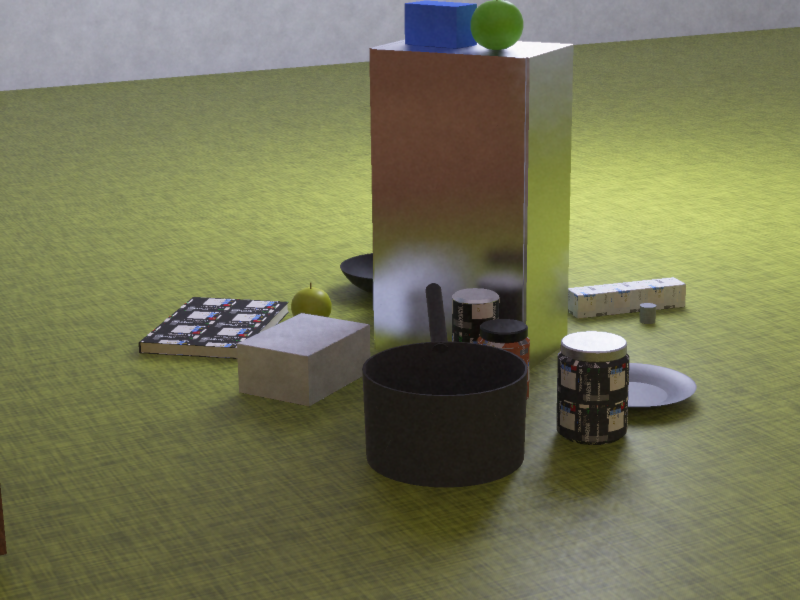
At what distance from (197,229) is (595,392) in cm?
131.9

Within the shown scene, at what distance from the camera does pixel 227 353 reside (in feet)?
7.302

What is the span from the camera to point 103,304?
2498mm

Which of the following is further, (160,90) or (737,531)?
(160,90)

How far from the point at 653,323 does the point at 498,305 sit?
1.231ft

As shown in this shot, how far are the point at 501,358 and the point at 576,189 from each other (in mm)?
1461

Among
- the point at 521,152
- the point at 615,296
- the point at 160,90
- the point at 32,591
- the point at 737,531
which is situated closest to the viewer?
the point at 32,591

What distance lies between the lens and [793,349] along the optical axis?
2.235 m

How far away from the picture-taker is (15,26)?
4726mm

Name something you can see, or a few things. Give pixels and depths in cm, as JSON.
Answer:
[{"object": "box", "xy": [303, 359], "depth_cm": 201.3}]

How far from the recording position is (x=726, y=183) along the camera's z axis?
3.335 metres

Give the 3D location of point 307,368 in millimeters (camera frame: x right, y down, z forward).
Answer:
(-123, 91, 2013)

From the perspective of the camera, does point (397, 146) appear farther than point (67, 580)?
Yes

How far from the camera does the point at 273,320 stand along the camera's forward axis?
93.11 inches

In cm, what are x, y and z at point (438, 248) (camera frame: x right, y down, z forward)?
(5.5, -7.4, 215.9)

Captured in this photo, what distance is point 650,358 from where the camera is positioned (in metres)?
2.204

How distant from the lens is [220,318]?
7.729ft

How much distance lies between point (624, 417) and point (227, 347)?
2.073 feet
